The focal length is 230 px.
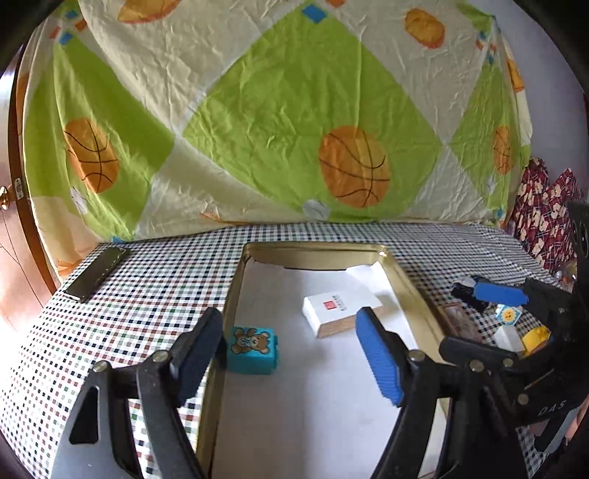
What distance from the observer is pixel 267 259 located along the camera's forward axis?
1.025 feet

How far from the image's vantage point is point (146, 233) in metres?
0.381

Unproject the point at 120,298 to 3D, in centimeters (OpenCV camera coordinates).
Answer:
(-24.5, 6.8, 25.7)

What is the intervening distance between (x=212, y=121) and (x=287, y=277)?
27.5 cm

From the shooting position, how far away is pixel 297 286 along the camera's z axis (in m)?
0.288

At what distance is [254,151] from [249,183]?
2.42 inches

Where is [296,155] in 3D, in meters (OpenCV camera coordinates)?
(0.014, -0.165, 0.360)

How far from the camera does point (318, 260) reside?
0.315 meters

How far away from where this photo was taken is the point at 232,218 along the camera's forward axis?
0.430 meters

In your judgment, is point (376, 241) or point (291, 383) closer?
point (291, 383)

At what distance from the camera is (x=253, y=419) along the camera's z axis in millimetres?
140

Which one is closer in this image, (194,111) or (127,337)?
(127,337)

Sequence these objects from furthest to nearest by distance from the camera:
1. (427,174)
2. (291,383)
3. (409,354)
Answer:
(427,174), (291,383), (409,354)

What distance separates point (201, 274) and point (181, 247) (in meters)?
0.103

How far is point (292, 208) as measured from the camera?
0.433 metres

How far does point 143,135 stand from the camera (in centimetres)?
29.7

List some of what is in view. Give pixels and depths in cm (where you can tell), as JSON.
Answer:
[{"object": "teal bear block", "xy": [253, 349], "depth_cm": 17.0}, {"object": "basketball-print quilt", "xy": [295, 111], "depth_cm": 31.8}, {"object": "gold tin tray", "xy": [409, 284], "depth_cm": 22.5}, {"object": "white cube", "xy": [508, 338]}, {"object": "dark flat bar", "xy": [98, 273], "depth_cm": 29.1}]
